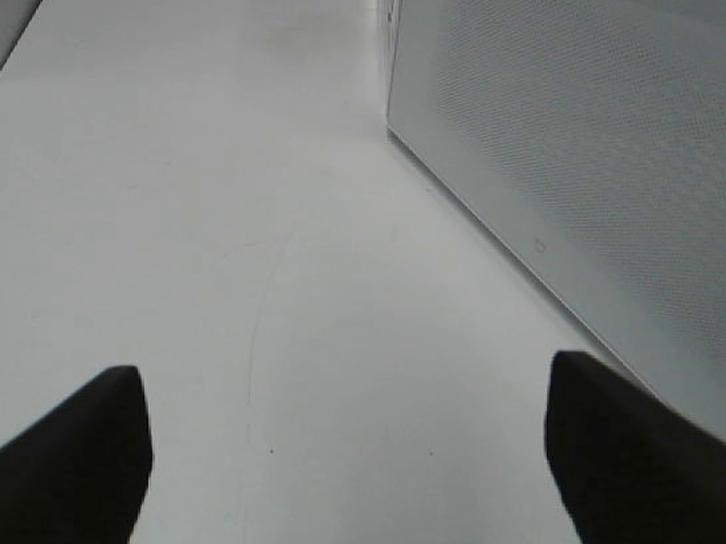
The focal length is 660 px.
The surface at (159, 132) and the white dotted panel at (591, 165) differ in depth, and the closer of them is the white dotted panel at (591, 165).
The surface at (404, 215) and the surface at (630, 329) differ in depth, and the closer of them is the surface at (630, 329).
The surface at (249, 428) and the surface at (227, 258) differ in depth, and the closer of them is the surface at (249, 428).
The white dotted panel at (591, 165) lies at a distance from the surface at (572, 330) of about 113 mm.
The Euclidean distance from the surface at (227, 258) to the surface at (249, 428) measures 131 mm.
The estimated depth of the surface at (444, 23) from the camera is 443 mm.
